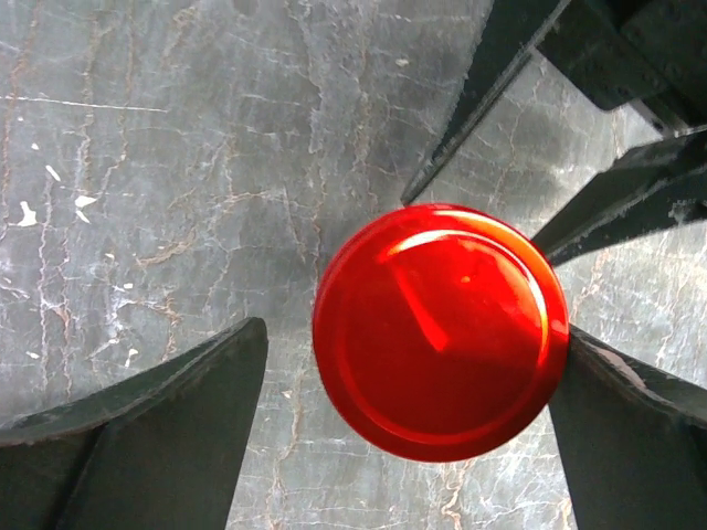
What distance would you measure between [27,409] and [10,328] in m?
0.039

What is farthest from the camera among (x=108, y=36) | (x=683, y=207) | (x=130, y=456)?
(x=108, y=36)

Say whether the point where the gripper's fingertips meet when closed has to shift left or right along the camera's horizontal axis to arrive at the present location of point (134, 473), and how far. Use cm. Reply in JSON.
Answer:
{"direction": "left", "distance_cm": 5.0}

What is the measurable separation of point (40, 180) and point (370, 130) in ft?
0.489

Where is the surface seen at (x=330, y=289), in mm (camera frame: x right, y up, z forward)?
(-5, -6, 113)

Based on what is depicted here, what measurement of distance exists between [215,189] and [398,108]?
0.304ft

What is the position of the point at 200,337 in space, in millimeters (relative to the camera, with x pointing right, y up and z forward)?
(-72, -34, 235)

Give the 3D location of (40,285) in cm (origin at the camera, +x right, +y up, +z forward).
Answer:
(-14.1, -0.9, 23.2)

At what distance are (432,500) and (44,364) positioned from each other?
199mm

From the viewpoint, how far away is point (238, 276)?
0.232m

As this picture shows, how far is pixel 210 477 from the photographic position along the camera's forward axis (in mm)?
110

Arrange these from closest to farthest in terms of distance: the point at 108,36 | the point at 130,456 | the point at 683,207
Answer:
the point at 130,456 → the point at 683,207 → the point at 108,36

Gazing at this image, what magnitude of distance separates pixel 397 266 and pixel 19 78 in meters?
0.208

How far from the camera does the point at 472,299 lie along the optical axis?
0.357 feet

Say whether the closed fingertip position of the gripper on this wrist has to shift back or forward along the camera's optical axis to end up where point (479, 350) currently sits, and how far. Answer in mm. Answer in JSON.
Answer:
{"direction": "back", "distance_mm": 38}

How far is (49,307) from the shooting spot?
0.233m

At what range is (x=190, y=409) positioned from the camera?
0.331 feet

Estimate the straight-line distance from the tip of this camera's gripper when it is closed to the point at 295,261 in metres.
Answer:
0.095

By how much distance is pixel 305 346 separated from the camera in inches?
9.30

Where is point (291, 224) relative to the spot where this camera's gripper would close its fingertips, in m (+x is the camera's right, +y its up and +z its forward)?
(-0.043, 0.038, 0.082)

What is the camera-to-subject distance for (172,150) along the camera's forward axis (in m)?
0.226

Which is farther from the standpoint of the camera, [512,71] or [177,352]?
[177,352]

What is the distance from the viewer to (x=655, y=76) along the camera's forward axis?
0.135 metres

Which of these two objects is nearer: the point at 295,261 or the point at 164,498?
the point at 164,498

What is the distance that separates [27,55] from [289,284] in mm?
149

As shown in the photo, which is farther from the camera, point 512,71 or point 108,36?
point 108,36

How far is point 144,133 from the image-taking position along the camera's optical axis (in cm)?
22.5
